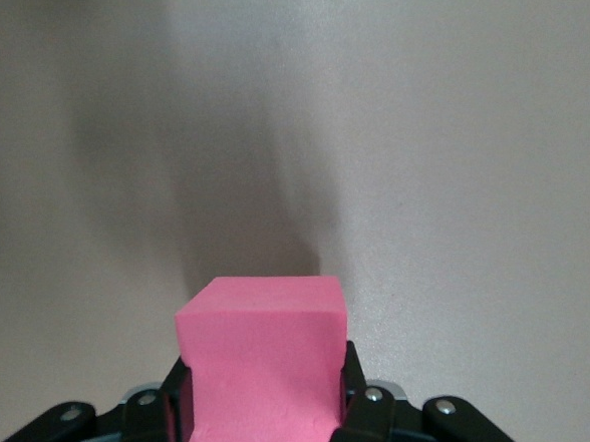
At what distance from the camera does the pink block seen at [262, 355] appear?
roughly 129 mm
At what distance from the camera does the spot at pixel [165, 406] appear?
roughly 111 mm
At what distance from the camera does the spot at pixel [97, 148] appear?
roughly 212 mm
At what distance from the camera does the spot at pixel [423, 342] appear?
roughly 217 mm
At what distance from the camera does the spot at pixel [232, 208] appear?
roughly 214 mm
